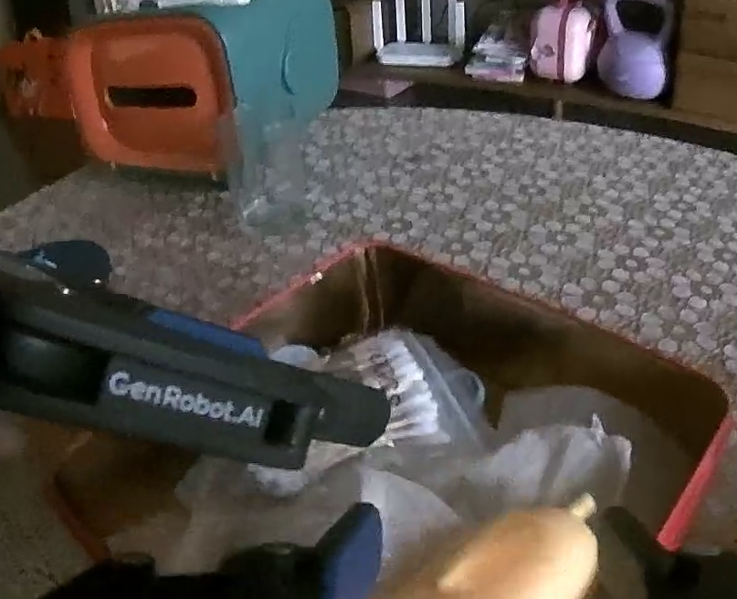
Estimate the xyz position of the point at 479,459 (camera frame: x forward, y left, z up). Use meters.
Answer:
(0.225, -0.037, -0.054)

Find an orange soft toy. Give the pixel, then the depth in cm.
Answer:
(490, 589), 16.5 cm

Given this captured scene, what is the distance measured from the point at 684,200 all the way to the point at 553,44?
120.3cm

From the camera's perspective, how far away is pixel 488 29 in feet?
5.467

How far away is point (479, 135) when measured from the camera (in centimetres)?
56.2

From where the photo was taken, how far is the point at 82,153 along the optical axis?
202.7cm

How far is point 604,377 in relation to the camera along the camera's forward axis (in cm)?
25.7

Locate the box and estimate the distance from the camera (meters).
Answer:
(700, 470), 0.189 meters

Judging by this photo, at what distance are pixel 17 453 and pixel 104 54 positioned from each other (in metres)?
0.325

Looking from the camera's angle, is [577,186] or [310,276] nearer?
[310,276]

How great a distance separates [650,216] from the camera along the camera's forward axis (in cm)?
43.6

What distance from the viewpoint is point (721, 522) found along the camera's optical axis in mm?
240

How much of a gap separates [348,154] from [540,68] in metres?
1.176

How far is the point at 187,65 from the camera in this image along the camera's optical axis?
462 millimetres

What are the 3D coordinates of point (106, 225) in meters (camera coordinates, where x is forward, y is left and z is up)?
(0.508, 0.208, 0.060)

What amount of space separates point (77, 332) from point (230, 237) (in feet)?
1.132

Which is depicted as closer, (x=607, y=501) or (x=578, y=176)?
(x=607, y=501)

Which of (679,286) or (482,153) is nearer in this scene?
(679,286)

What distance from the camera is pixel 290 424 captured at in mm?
160
